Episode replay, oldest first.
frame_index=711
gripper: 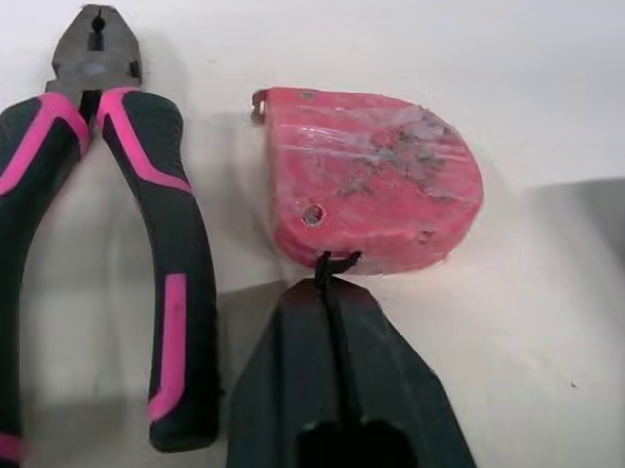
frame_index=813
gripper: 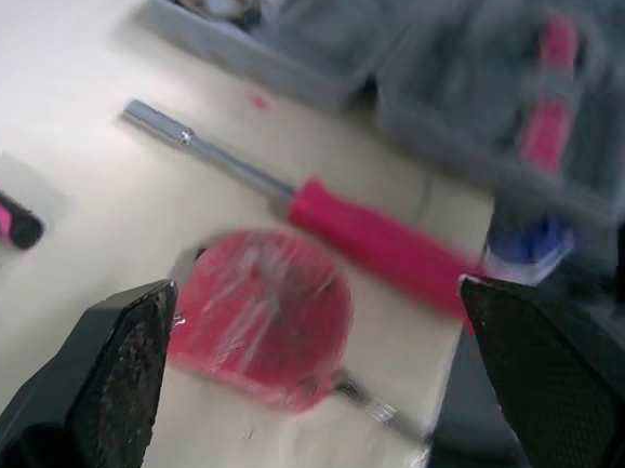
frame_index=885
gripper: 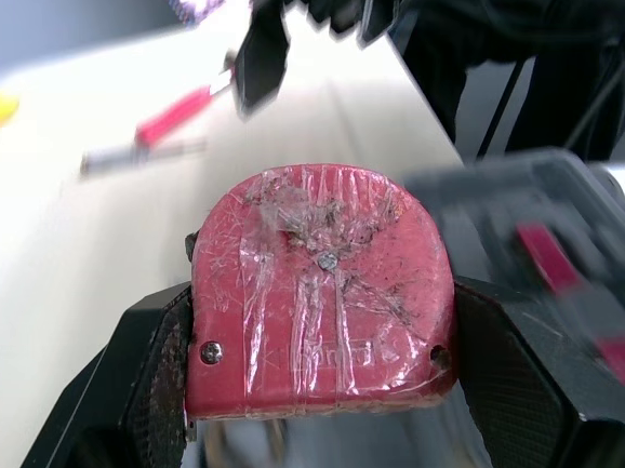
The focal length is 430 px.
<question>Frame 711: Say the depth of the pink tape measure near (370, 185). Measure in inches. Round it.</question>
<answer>4 in.</answer>
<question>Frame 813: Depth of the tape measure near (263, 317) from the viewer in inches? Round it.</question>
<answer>5 in.</answer>
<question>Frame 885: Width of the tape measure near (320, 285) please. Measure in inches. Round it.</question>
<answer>2 in.</answer>
